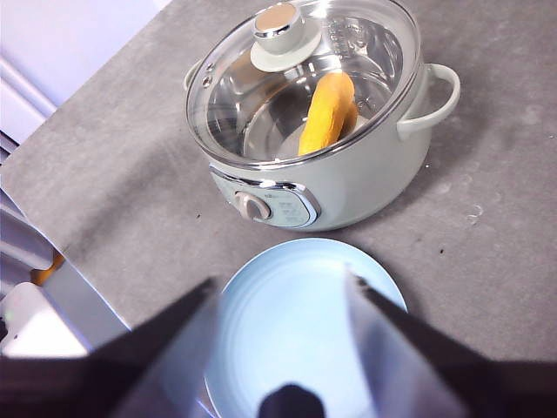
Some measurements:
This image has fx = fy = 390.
Question: Sideways and up-down adjustment to point the claw at the lid located at (252,89)? No need to be exact.
Answer: Left 39 mm and up 34 mm.

Question: Under 600 mm from my fingertips to the plate located at (285,333)? True or false?
Answer: True.

Question: If the hand keeps moving straight where it points, how far until the fingertips are level with the lid located at (252,89)? No need to be exact.
Answer: Approximately 384 mm.

